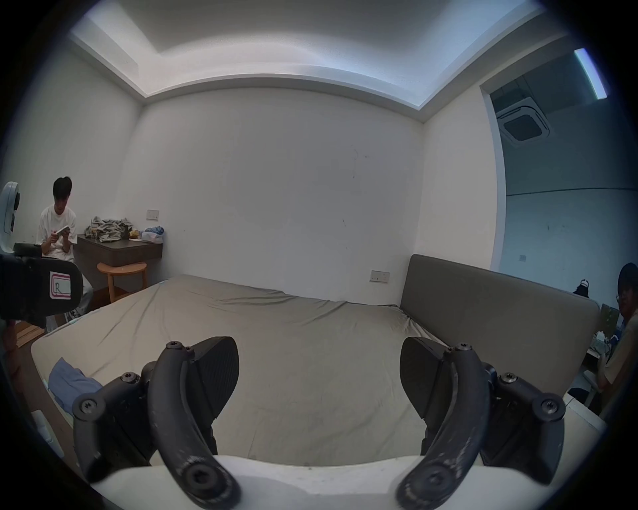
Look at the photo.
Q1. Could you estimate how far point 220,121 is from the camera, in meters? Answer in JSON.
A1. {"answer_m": 1.294}

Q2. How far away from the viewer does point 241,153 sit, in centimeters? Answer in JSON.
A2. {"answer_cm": 135.8}

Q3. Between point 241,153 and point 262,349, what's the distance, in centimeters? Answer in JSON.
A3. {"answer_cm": 147.3}

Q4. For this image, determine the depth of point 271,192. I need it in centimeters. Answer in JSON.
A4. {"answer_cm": 142.2}

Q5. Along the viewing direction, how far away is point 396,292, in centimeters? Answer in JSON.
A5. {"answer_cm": 160.6}

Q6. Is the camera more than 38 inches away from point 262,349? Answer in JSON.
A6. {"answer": false}

